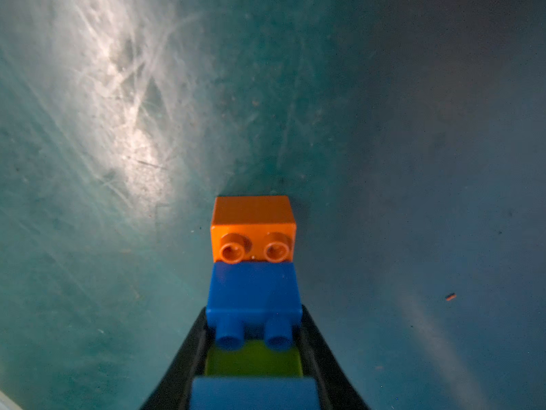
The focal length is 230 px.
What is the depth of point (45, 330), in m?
0.139
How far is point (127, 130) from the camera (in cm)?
8.5
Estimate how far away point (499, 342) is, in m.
0.164
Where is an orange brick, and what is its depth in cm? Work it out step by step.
Pixel: (254, 225)
Opposite edges: (210, 230), (295, 228)
Size in pixels = √((295 − 210)² + (230 − 228)²) = 85 px
Actual size ≈ 3.2 cm
Depth = focal length × actual size / size in pixels = 230 × 3.2 / 85 = 8.7 cm
